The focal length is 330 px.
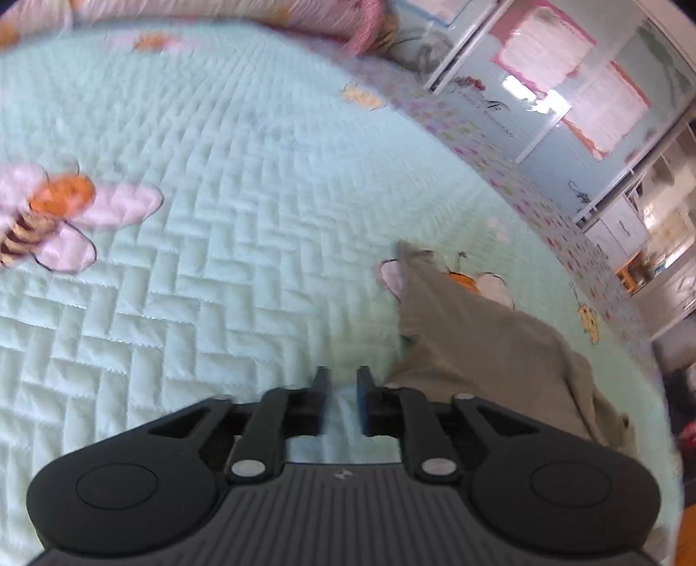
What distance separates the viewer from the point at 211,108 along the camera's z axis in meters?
0.28

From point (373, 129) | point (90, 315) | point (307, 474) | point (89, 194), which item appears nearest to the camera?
point (307, 474)

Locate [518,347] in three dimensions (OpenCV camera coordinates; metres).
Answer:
(0.161, 0.047, 0.263)

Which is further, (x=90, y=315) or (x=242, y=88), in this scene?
(x=242, y=88)

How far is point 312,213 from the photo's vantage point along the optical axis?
0.814 feet

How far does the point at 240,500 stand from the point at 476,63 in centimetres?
225.3

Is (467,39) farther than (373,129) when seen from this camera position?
Yes

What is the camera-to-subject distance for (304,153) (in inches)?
11.70

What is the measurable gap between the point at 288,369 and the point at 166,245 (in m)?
0.10

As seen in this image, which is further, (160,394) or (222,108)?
(222,108)

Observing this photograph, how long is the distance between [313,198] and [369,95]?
435 mm

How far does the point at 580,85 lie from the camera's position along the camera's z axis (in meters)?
1.24

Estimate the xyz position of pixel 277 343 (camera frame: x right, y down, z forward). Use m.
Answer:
(-0.034, 0.025, 0.172)

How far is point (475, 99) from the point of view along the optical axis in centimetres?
165.3

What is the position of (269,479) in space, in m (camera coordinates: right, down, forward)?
(-0.016, 0.039, 0.061)

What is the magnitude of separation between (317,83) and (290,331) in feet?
1.52

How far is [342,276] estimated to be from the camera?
22.4 cm

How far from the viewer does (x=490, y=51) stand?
142.1 centimetres

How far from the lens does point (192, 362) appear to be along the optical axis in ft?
0.47

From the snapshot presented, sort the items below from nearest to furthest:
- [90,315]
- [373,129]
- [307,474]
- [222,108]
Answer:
[307,474] < [90,315] < [222,108] < [373,129]

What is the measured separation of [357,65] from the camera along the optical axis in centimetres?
73.8

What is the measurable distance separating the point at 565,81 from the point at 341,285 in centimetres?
213.7
